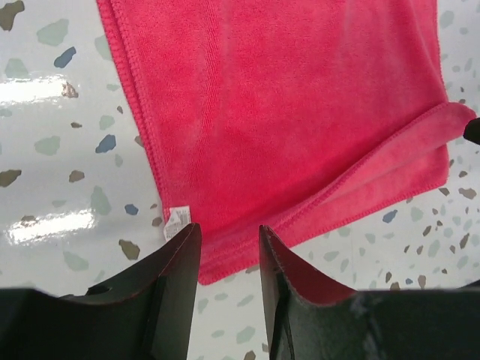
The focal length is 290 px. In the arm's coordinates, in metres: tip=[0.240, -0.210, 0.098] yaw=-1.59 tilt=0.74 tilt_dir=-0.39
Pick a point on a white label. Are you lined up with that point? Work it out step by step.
White label: pixel (181, 219)
Spot straight below the gripper: (199, 199)
Offset right in the picture ≈ -0.014 m
Offset up in the picture ≈ -0.015 m
Picture right, in the arm's axes = (cos(yaw), sin(yaw)) = (cos(-1.59), sin(-1.59)) = (-0.019, -1.000)
Picture up, in the arm's axes = (-sin(yaw), cos(yaw)) = (1.000, -0.019)
Move = offset right · picture right + offset up · picture up = -0.014 · (-0.019, -1.000) + (-0.015) · (1.000, -0.019) = (-0.015, 0.014) m
New position = tip + move = (0.240, -0.210) + (-0.015, 0.014) = (0.225, -0.196) m
Length of the move = √((-0.015)² + 0.014²) = 0.021 m
Lined up (within 0.02 m)? 0.021 ≥ 0.02, so no
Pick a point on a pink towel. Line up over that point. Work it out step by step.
Pink towel: pixel (297, 116)
Spot straight below the gripper: (199, 199)
Offset right in the picture ≈ 0.081 m
Offset up in the picture ≈ 0.063 m
Picture right, in the arm's axes = (cos(yaw), sin(yaw)) = (cos(-1.59), sin(-1.59)) = (-0.019, -1.000)
Picture up, in the arm's axes = (-sin(yaw), cos(yaw)) = (1.000, -0.019)
Move = offset right · picture right + offset up · picture up = 0.081 · (-0.019, -1.000) + 0.063 · (1.000, -0.019) = (0.061, -0.082) m
New position = tip + move = (0.240, -0.210) + (0.061, -0.082) = (0.301, -0.292) m
Length of the move = √(0.061² + (-0.082)²) = 0.102 m
Lined up before the move (within 0.02 m)? 0.102 ≥ 0.02, so no
